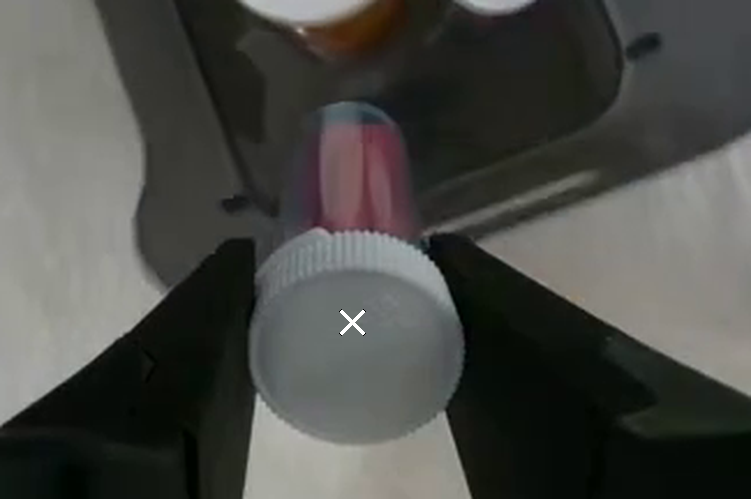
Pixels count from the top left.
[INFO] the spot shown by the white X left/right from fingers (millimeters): left by 3
